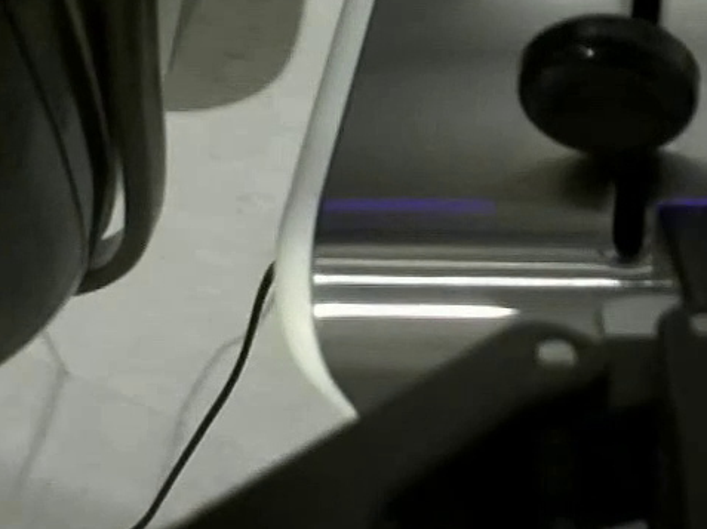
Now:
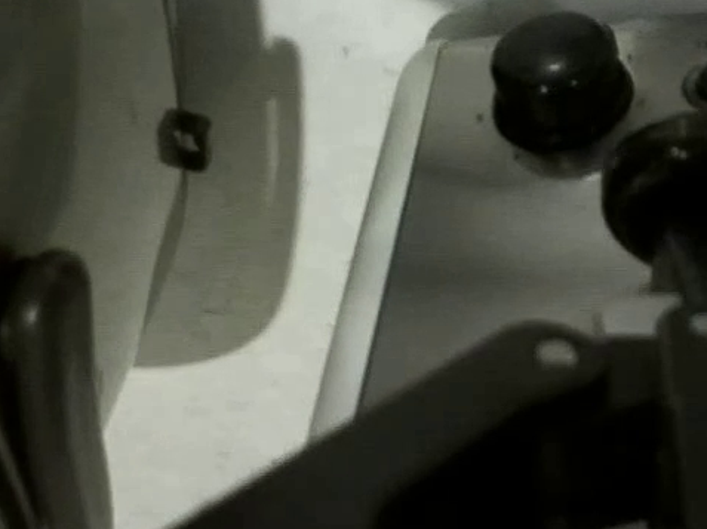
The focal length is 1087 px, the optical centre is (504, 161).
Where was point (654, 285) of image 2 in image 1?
on the gripper
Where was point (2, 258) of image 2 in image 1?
out of view
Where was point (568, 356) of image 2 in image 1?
on the gripper
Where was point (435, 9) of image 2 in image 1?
out of view
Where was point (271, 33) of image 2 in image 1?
out of view
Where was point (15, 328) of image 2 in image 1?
out of view
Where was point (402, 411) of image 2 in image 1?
on the gripper
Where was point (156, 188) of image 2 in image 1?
out of view
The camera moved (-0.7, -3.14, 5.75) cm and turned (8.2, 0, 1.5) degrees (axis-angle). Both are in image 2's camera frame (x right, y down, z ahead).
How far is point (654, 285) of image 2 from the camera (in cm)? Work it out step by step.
In image 1: it moves with the camera, so can't triangulate
Estimated depth ≈ 15.2 cm
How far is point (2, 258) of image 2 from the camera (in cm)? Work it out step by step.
In image 1: out of view, so can't triangulate
Estimated depth ≈ 17.3 cm
